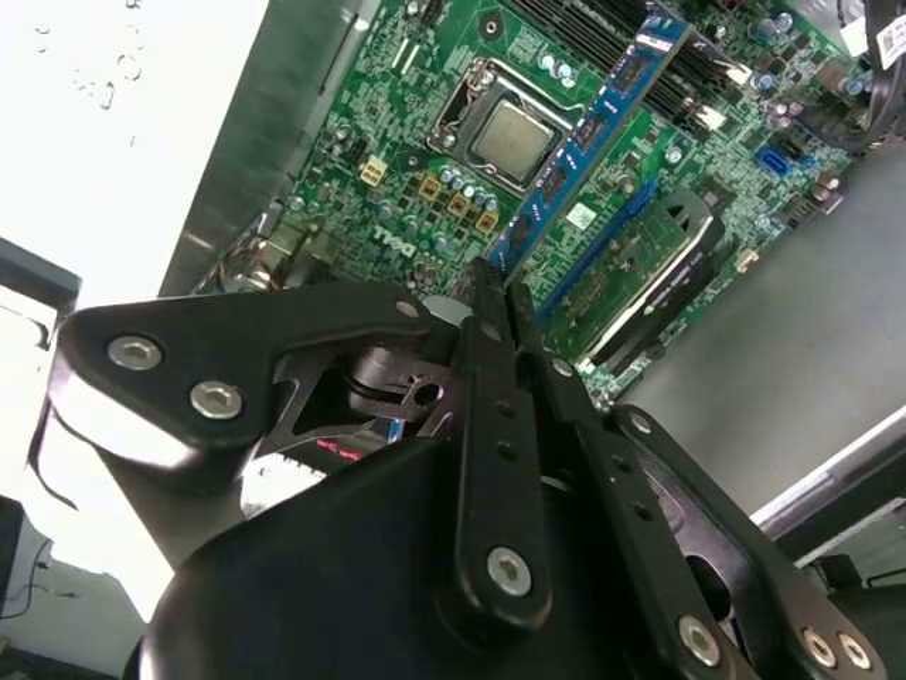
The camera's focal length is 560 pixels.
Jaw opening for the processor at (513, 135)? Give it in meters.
approximately 0.035 m
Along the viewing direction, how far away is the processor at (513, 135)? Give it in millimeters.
approximately 286 mm
